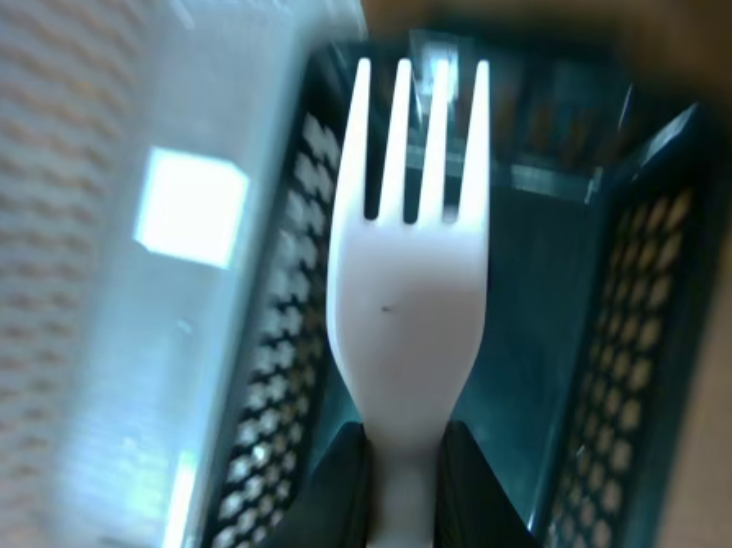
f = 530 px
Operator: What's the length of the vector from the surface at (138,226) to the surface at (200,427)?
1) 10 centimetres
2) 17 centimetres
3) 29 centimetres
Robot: 1
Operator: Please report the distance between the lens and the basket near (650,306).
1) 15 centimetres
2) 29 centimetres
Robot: 1
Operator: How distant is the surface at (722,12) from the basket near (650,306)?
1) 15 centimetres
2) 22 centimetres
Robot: 1
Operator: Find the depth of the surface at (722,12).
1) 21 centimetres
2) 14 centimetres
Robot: 1
